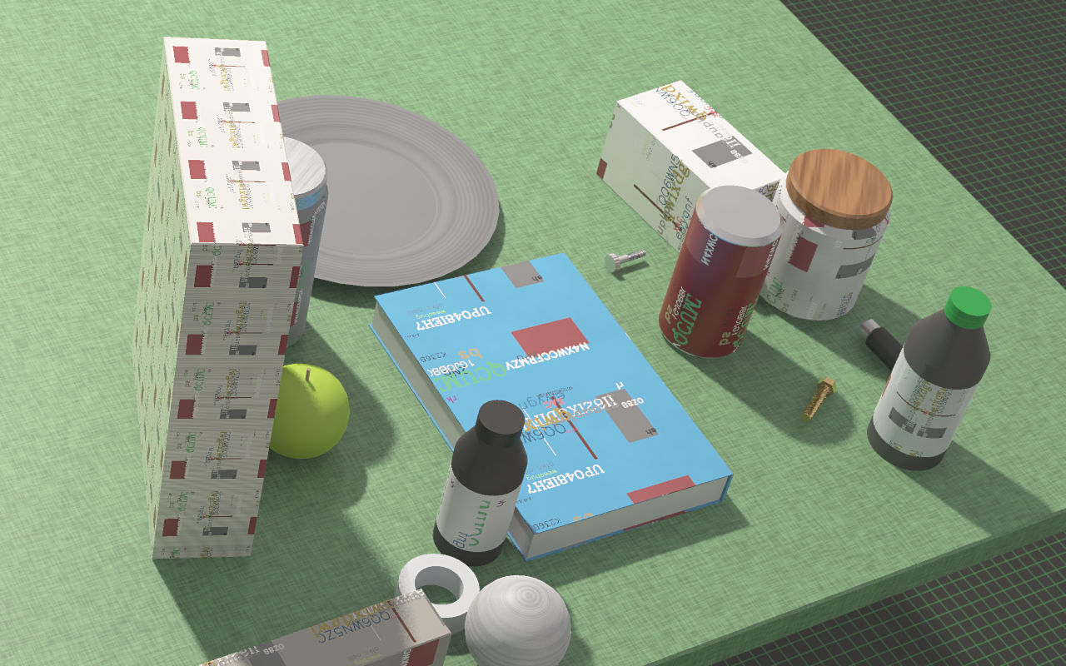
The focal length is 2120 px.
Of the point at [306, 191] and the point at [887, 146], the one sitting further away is the point at [887, 146].
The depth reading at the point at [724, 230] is 1.52 meters.
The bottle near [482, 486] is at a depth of 1.35 meters.
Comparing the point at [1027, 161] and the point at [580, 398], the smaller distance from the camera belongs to the point at [580, 398].
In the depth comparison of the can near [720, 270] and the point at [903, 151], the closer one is the can near [720, 270].
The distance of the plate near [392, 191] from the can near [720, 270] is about 0.28 meters.
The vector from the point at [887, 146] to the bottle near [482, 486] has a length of 0.65 meters.
